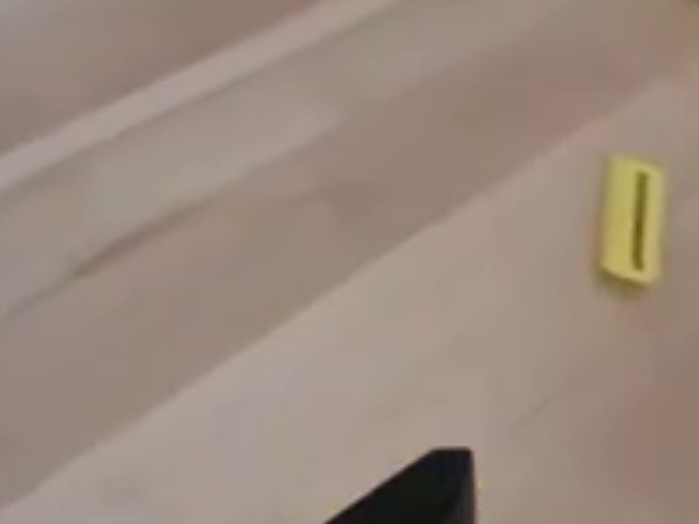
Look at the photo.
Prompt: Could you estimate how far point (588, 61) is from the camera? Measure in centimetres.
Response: ~46.9 centimetres

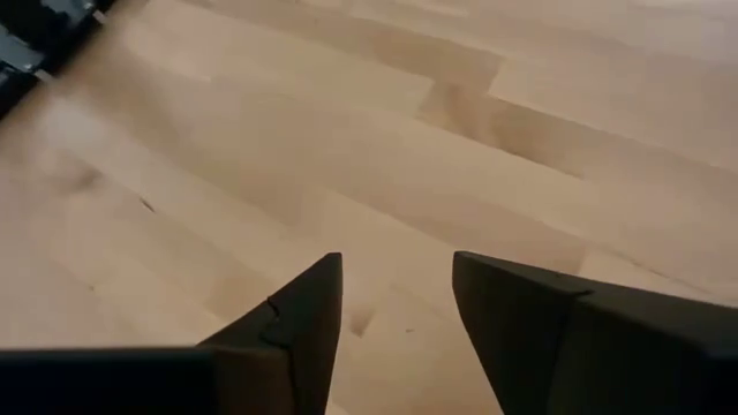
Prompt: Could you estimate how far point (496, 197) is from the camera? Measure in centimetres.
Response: ~29.5 centimetres

